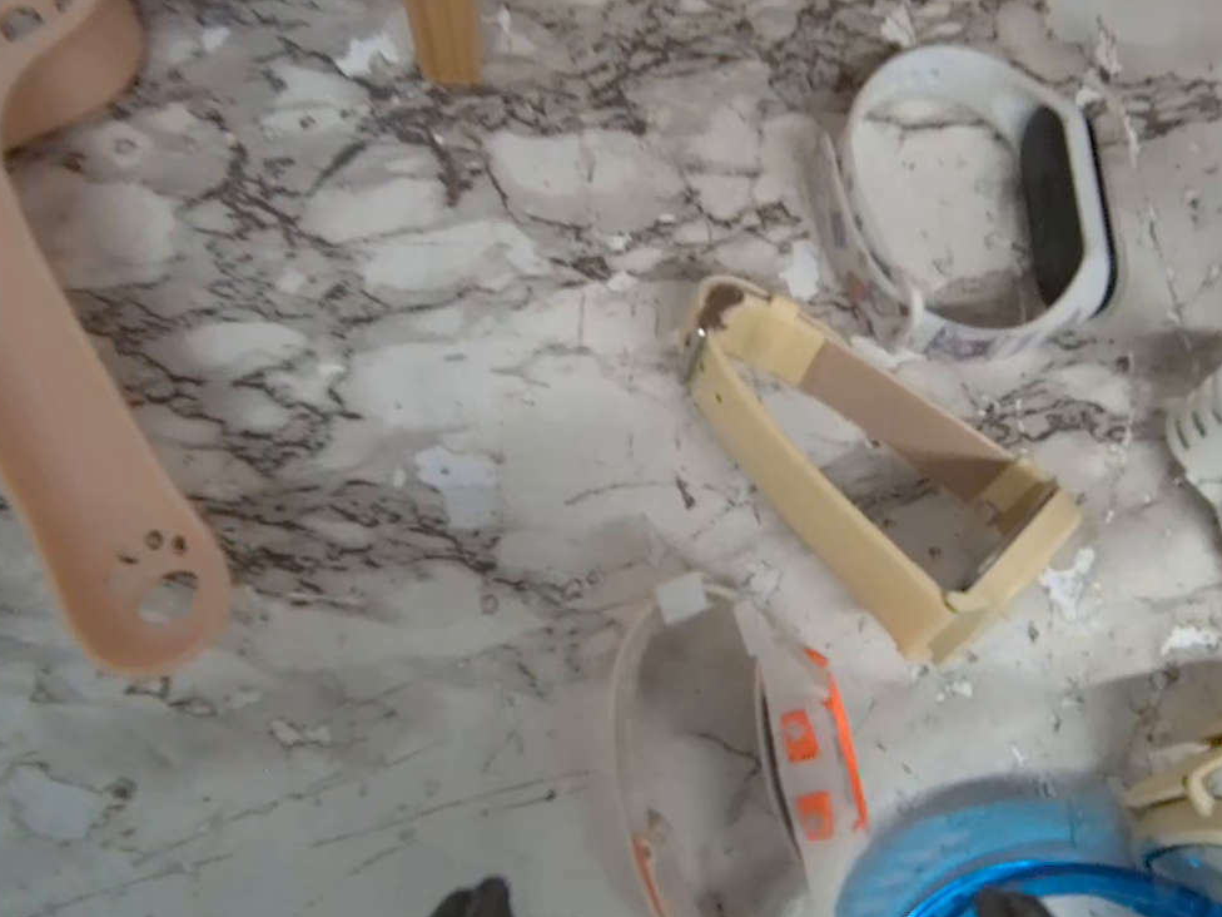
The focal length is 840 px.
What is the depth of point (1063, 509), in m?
0.15
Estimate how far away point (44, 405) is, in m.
0.14
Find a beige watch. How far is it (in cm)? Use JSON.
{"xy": [753, 331], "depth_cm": 17.0}
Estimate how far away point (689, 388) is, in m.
0.17
